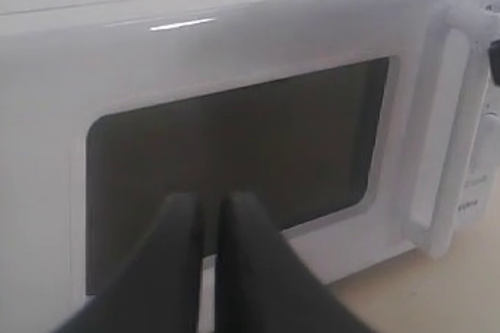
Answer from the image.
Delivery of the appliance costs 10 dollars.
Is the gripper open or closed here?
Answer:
The gripper looks nearly closed, with just a narrow gap between its fingers.
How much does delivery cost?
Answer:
10 dollars
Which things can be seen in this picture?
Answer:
White microwave, its handle, dark gripper fingers, pale surface
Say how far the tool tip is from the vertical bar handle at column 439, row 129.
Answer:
~0.422 m
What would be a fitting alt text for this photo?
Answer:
A gripper's dark fingers point toward the front of a white microwave with a dark window.
